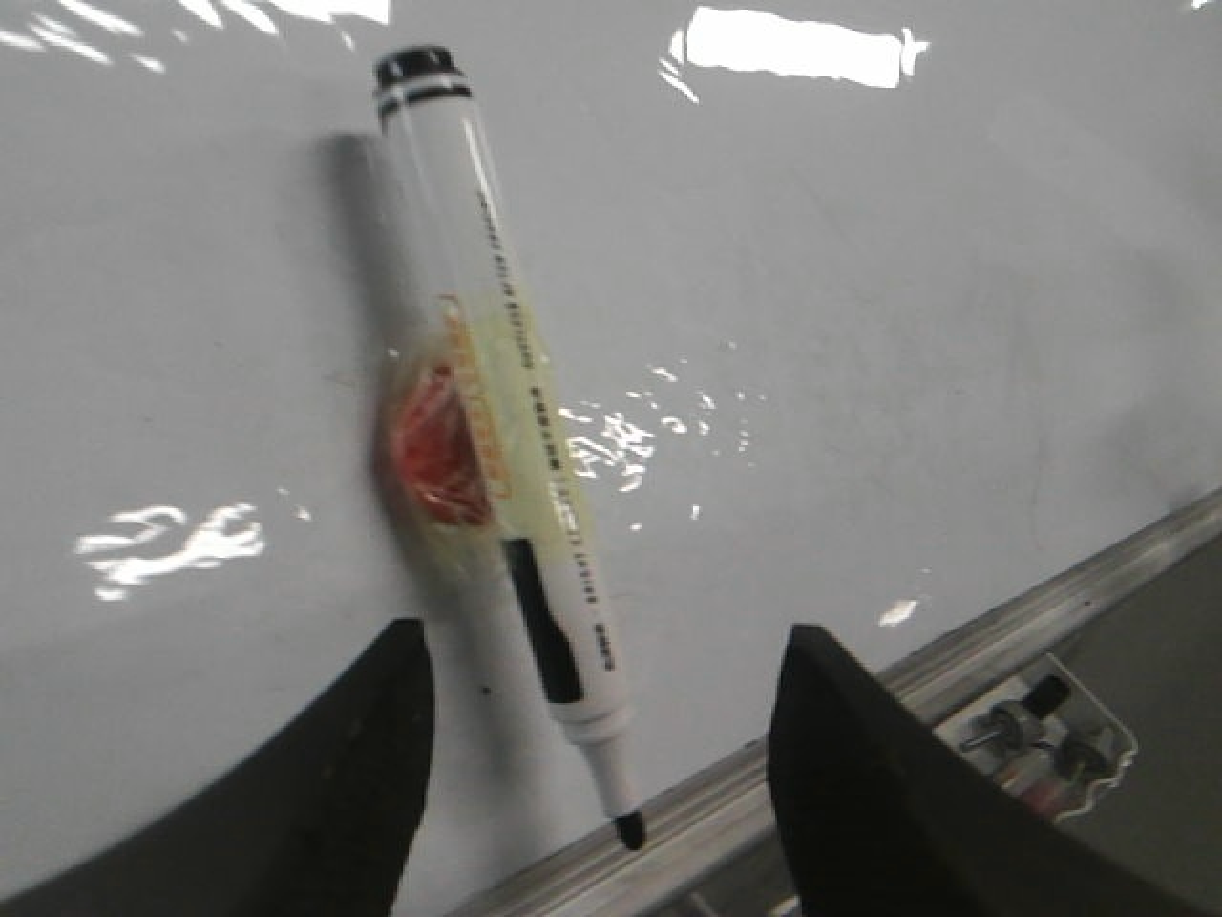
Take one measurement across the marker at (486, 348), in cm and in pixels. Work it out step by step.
Physical size ≈ 15.0 cm
Edges: (404, 50), (625, 845)
Size in the image = √((625 − 404)² + (845 − 50)²) = 825 px
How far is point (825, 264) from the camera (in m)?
0.256
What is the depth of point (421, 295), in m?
0.173
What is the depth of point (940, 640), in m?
0.279
